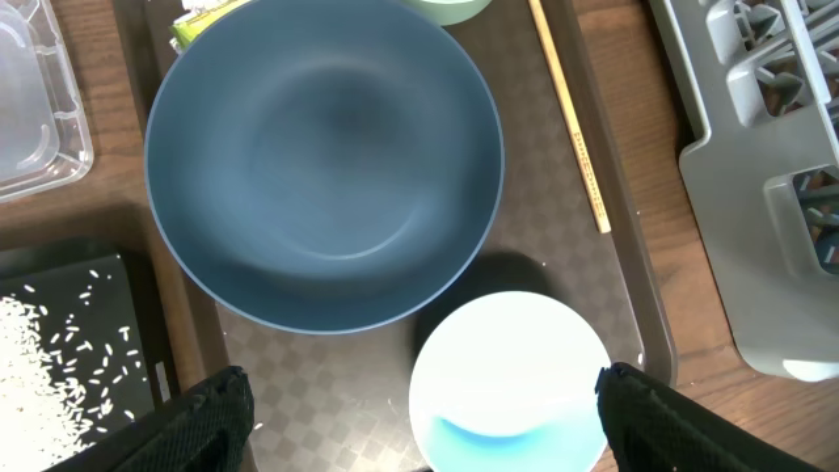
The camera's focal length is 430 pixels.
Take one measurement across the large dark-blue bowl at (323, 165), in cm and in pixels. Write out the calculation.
Physical size ≈ 19.7 cm
Opposite edges: (146, 167), (504, 167)
Apparent size = 504 - 146 = 358 px
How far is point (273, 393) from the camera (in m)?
0.272
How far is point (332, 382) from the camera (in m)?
0.276
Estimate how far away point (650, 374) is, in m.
0.292
